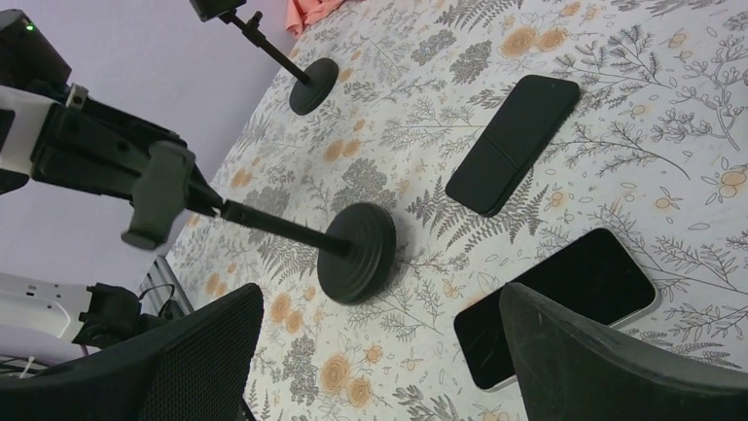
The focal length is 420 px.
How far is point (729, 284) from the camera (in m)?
0.26
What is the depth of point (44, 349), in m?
0.86
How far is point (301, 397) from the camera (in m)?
0.46
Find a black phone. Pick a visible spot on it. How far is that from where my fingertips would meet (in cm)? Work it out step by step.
Where the fingertips would meet: pixel (383, 290), depth: about 14.9 cm
Black phone: pixel (534, 111), depth: about 39.6 cm
Ahead = object depth - fingertip depth = 39.6 - 14.9 = 24.7 cm
Right of the fingertips: about 14.2 cm
Down from the fingertips: about -13.8 cm
Total distance = sqrt(ahead^2 + right^2 + down^2) = sqrt(24.7^2 + 14.2^2 + (-13.8)^2) = 31.7 cm
